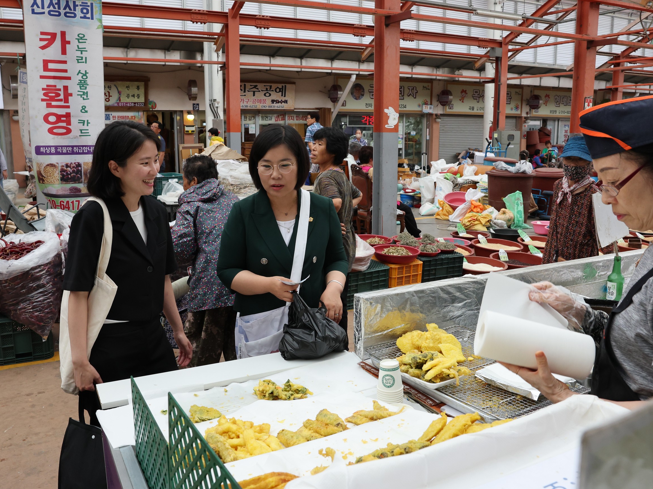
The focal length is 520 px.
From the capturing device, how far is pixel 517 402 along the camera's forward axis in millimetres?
1722

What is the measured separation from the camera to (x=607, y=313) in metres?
1.76

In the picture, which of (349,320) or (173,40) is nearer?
(349,320)

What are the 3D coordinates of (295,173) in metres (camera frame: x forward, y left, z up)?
(2.32, 0.14, 0.32)

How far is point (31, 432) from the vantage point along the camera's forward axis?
10.3 feet

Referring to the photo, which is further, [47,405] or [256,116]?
[256,116]

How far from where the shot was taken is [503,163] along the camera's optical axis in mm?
10603

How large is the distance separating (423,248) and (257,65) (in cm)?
1320

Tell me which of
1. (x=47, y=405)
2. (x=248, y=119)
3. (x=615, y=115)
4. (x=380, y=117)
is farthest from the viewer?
(x=248, y=119)

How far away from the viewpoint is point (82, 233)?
1.96 metres

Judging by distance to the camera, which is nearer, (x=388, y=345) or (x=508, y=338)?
(x=508, y=338)

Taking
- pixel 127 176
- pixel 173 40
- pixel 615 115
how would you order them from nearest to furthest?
pixel 615 115 < pixel 127 176 < pixel 173 40

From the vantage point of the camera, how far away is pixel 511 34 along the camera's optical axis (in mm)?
13072

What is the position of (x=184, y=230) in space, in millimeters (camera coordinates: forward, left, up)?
(3210, 886, 91)

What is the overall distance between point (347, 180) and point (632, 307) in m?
2.92

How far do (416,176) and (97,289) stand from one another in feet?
48.1

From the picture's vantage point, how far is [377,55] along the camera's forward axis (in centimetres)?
733

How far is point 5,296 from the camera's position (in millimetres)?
3848

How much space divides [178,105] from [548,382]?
17.6 m

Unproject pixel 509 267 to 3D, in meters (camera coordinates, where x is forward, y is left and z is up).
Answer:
(5.13, -1.78, -0.22)

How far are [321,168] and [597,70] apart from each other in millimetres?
13401

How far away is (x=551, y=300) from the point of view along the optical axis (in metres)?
1.59

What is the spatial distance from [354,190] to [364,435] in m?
3.21
